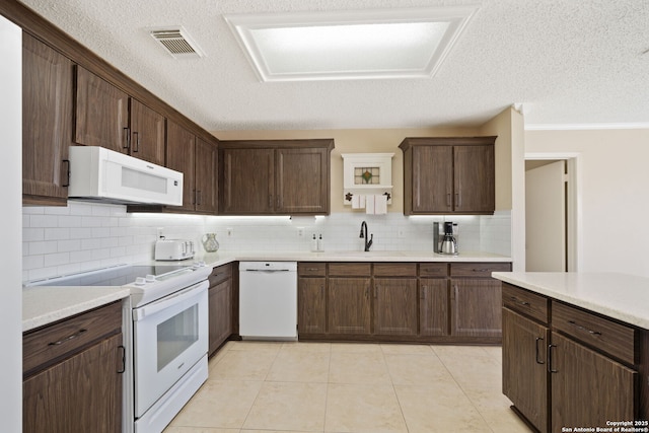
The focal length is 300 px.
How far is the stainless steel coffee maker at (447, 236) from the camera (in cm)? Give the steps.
Opposite edges: (445, 221), (445, 255)
Real span ~ 38.4 cm
Apparent span = 255 - 221 = 34 px
Distance = focal length * real span / apparent span = 300 * 38.4 / 34 = 338.8 cm
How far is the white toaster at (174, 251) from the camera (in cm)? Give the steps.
Opposite edges: (154, 250), (194, 250)
Real span ~ 38.5 cm
Apparent span = 194 - 154 = 40 px
Distance = focal length * real span / apparent span = 300 * 38.5 / 40 = 288.8 cm
